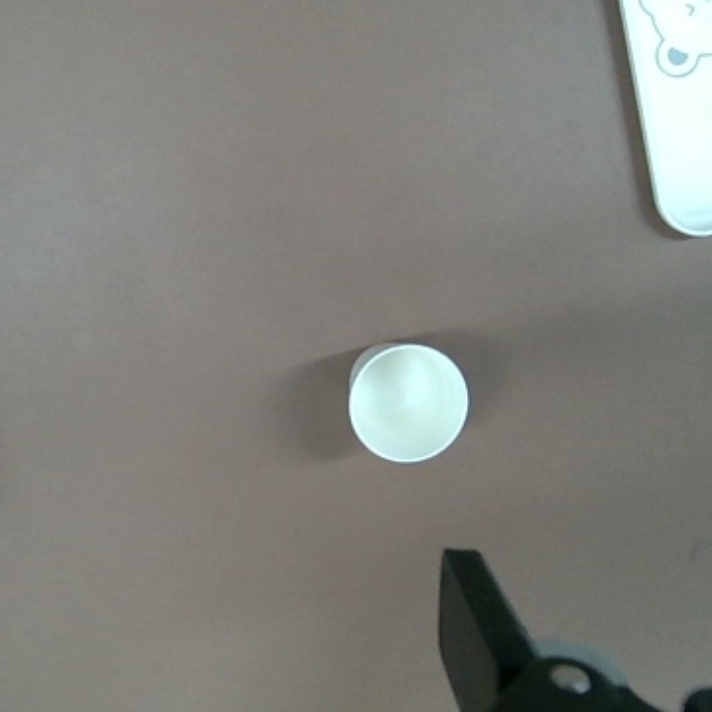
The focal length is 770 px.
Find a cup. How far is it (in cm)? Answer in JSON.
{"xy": [407, 391], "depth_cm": 51.7}
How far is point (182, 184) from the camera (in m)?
0.563
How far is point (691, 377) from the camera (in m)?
0.575
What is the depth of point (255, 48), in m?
0.554
